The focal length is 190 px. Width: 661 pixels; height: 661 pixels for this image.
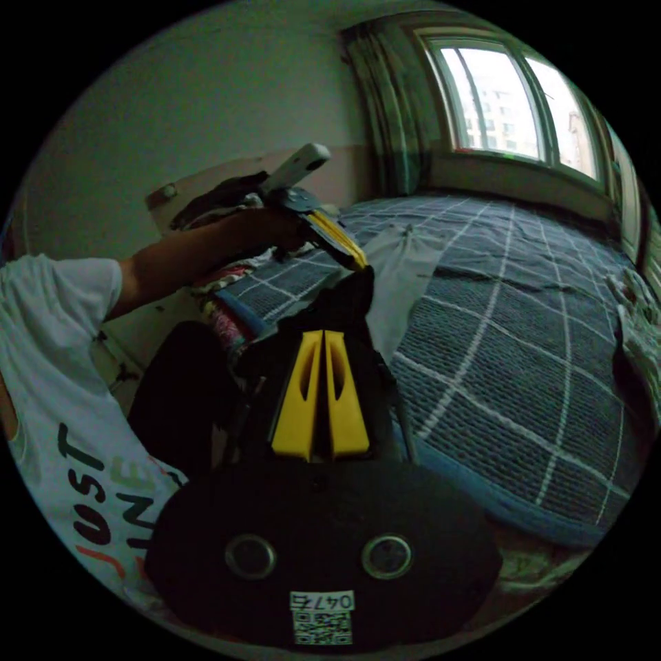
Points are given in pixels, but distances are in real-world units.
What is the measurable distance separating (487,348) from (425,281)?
24.9 cm

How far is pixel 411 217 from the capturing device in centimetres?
99.8

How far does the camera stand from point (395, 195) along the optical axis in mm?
1783

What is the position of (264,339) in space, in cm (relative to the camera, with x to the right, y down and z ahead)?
(-16.2, 1.1, 44.0)

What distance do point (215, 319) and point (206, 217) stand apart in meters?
0.482

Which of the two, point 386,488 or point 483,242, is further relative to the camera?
point 483,242

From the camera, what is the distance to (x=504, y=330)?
1.047ft

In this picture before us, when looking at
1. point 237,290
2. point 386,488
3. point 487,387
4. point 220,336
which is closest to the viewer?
point 386,488

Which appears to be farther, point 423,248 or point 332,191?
point 332,191

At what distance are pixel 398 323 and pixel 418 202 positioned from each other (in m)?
1.552

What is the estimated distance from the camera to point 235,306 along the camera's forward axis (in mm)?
602

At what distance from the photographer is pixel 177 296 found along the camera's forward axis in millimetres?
1165

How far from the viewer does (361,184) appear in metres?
1.783

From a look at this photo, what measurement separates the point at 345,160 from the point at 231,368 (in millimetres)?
2235

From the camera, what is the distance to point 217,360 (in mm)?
483

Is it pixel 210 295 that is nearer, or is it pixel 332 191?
pixel 210 295

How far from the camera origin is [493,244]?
0.592m

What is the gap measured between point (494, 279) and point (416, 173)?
208.0cm

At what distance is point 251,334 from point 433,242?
71.2 cm

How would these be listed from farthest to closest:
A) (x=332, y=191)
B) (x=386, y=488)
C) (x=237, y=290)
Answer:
(x=332, y=191) > (x=237, y=290) > (x=386, y=488)

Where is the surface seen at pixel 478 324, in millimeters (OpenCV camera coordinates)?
(314, -21, 345)

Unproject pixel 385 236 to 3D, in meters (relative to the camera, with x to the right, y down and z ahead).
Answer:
(0.227, -0.415, 0.743)

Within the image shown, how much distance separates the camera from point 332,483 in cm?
4.5
